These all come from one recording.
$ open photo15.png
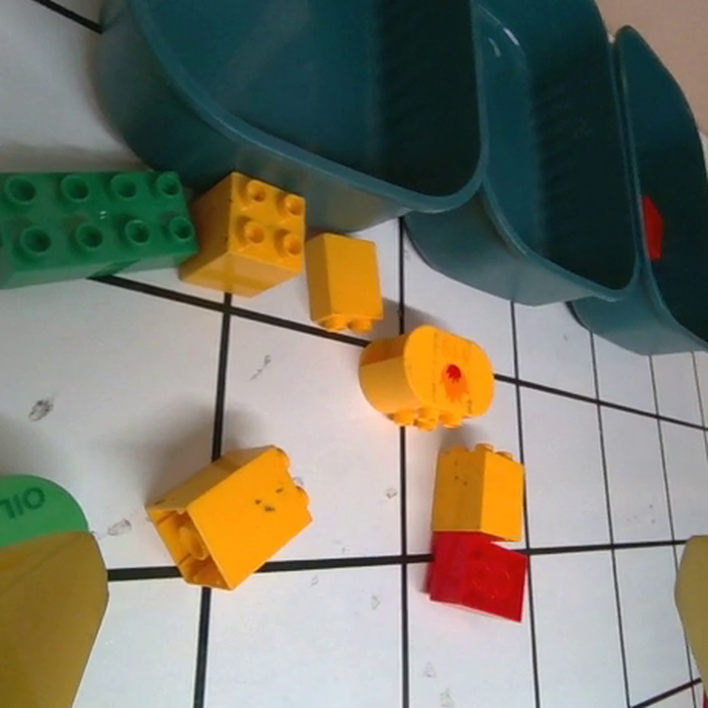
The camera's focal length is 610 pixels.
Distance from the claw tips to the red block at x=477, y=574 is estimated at 208 mm.
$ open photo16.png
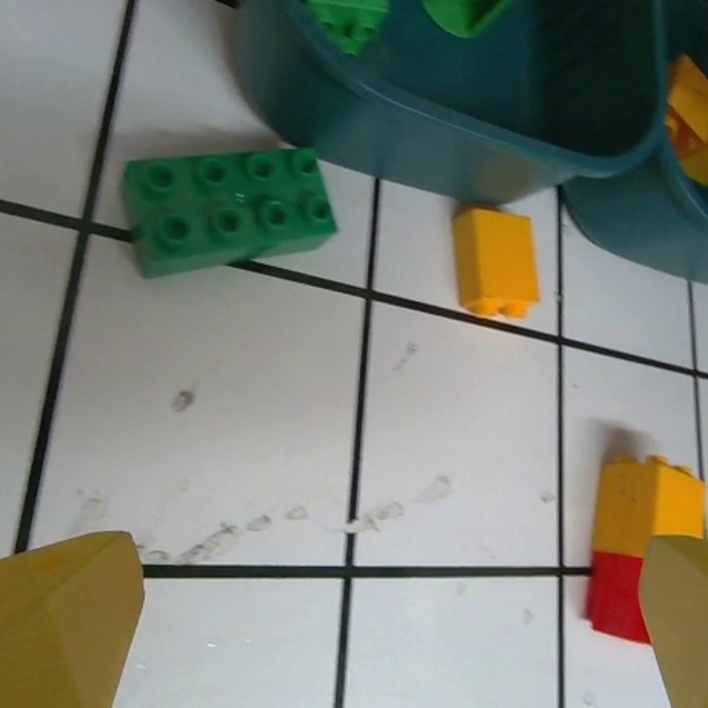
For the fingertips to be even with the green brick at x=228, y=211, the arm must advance 116 mm.
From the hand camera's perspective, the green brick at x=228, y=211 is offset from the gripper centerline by 25 mm up.
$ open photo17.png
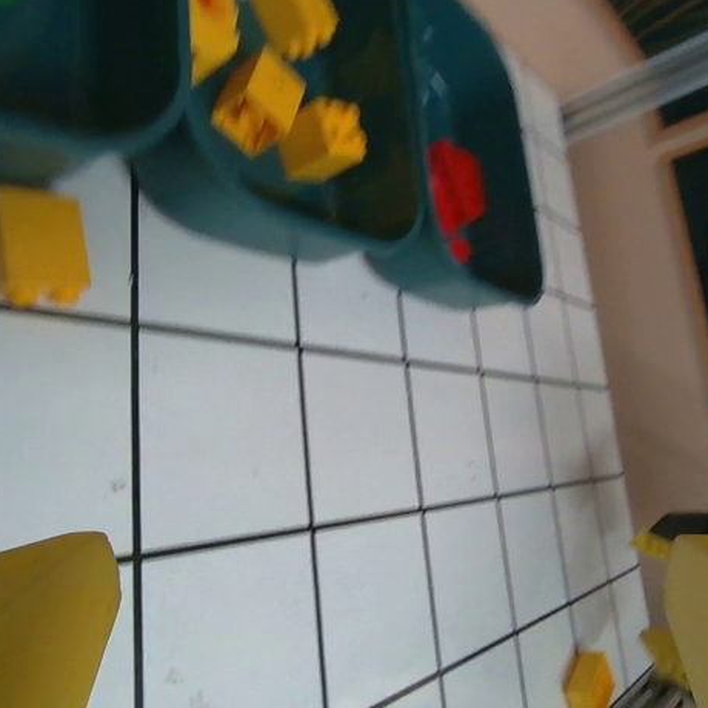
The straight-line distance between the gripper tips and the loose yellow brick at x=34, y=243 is 206 mm.
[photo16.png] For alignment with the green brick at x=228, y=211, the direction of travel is left.
